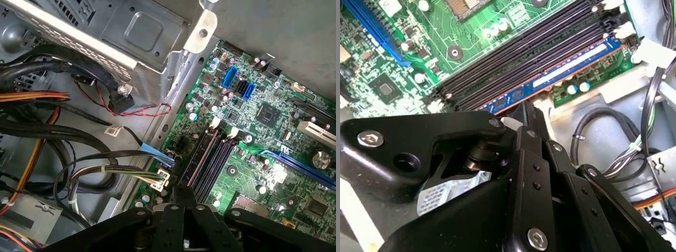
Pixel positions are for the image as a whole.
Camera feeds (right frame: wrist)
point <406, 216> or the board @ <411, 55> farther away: the board @ <411, 55>
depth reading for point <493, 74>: 20.1cm
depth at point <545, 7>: 17.6cm
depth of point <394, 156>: 7.0cm
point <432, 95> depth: 20.1cm
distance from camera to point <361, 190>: 6.8cm
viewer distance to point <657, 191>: 19.5cm
